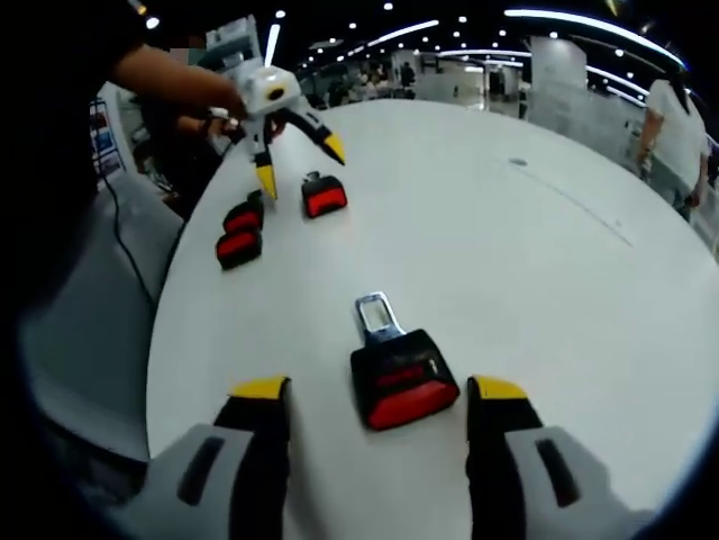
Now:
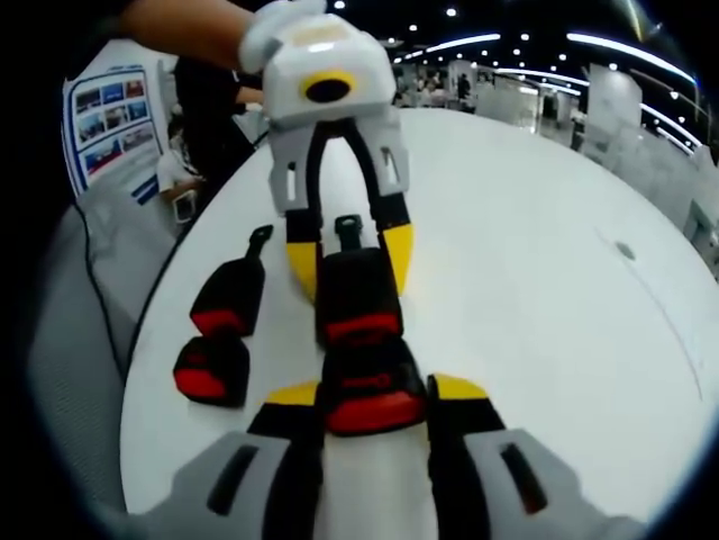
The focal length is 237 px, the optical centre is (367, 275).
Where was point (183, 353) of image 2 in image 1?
[224, 237]
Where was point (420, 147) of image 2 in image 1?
[360, 131]
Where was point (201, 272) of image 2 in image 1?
[215, 224]
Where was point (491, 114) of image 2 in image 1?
[435, 97]
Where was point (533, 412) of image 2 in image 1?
[432, 228]
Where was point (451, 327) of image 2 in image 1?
[375, 204]
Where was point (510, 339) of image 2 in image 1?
[412, 203]
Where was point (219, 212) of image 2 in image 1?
[214, 197]
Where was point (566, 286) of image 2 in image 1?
[457, 181]
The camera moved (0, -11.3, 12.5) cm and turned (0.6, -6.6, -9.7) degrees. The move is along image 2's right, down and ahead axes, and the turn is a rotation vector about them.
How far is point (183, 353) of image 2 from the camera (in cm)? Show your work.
Same point in image 1: (224, 237)
Lens distortion: too large to triangulate
Depth by eye ≈ 11.3 cm
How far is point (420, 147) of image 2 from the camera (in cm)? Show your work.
Same point in image 1: (360, 131)
Lens distortion: too large to triangulate
Depth by eye ≈ 45.9 cm
